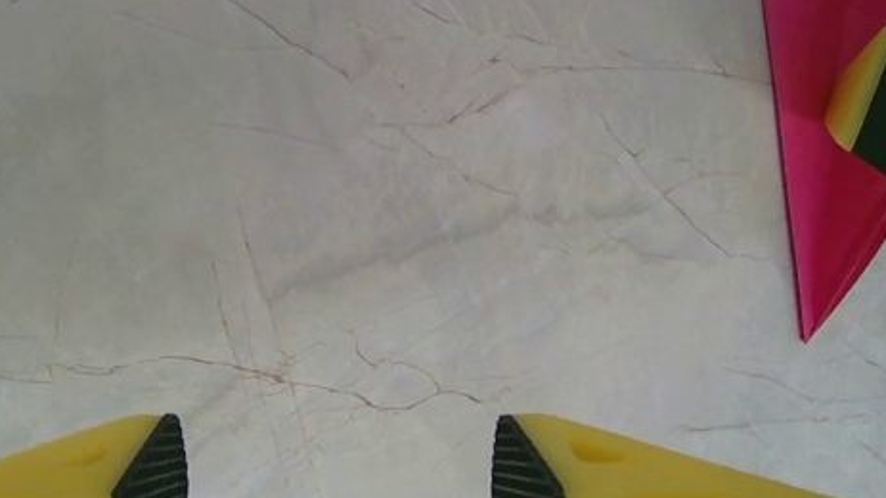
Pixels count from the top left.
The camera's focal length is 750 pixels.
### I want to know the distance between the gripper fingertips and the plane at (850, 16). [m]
0.222 meters.

